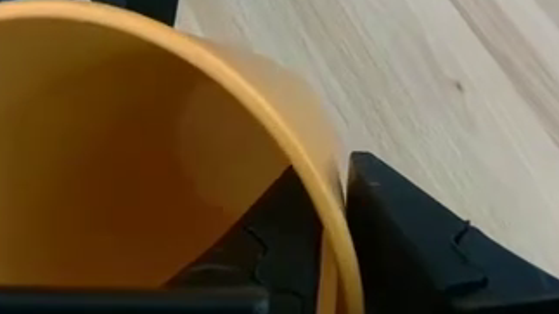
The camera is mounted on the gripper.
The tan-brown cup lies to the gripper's left.
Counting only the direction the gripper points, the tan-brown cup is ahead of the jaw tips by 2.4 cm.
